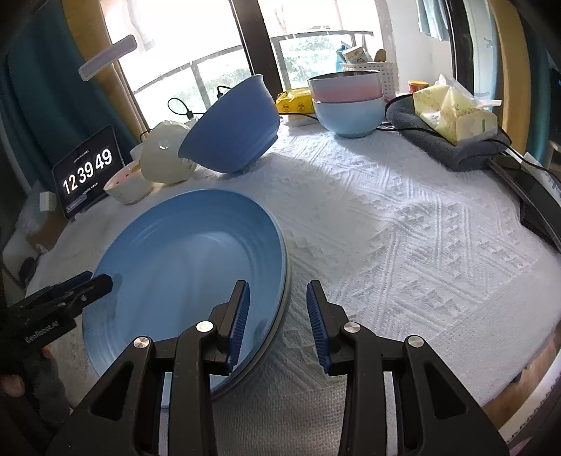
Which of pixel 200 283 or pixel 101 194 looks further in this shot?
pixel 101 194

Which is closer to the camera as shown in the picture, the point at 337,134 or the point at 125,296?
the point at 125,296

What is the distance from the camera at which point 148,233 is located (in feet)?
0.659

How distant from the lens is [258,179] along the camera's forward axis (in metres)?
0.286

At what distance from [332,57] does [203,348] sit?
2345 millimetres

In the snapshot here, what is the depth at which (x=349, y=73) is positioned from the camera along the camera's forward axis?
291 millimetres

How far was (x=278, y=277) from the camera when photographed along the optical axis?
0.443ft

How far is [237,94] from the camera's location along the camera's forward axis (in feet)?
0.681

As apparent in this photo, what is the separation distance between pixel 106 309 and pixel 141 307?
4.1 centimetres

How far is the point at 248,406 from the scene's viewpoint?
0.100m

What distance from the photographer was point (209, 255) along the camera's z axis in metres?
0.180

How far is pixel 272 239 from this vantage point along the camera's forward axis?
0.154 meters

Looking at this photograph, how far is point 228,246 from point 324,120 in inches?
9.96

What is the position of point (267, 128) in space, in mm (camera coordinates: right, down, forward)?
(-13, -126, 252)

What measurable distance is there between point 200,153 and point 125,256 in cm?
15.2

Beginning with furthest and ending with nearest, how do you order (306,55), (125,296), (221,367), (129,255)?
(306,55) → (129,255) → (125,296) → (221,367)

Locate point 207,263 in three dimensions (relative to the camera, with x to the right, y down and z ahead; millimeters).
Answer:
(-59, 29, 175)

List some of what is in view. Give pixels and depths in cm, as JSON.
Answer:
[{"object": "dark blue bowl", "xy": [231, 130], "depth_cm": 22.7}, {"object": "light blue plate", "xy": [182, 267], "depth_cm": 17.9}]
